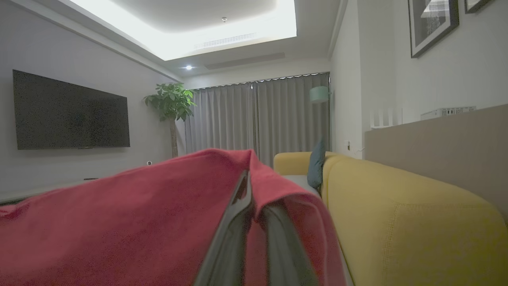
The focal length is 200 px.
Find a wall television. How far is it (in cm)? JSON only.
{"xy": [71, 111], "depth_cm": 209.1}
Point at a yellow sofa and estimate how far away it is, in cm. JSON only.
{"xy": [396, 214], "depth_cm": 49.4}
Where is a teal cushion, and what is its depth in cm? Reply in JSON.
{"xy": [316, 165], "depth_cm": 183.5}
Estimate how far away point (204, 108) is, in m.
4.16
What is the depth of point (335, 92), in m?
2.98
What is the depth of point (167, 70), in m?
3.76
